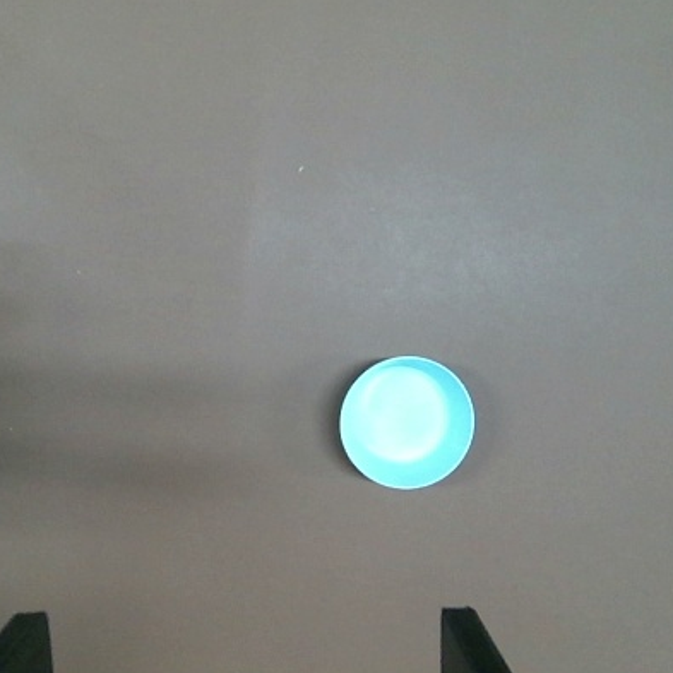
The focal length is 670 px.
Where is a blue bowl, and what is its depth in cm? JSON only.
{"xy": [406, 418], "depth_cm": 62.5}
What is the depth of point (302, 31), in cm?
59.3
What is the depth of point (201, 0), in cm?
59.2
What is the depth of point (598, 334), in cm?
61.8
